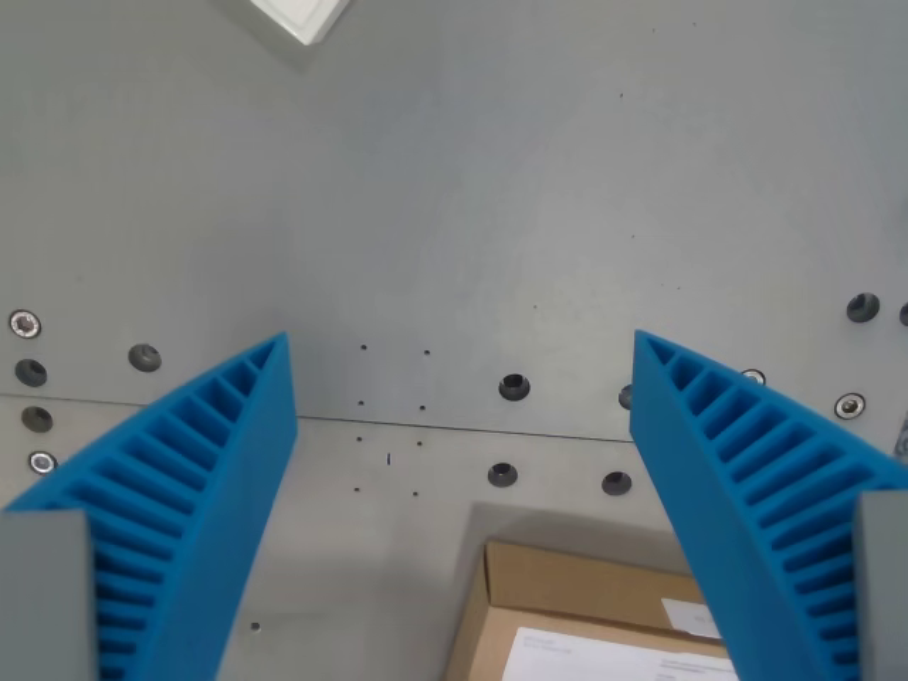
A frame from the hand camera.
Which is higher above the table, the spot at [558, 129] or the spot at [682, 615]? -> spot at [682, 615]
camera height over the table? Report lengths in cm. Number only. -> 43.9
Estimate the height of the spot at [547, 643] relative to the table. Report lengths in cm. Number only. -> 6.5
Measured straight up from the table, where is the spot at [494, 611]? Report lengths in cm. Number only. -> 6.5
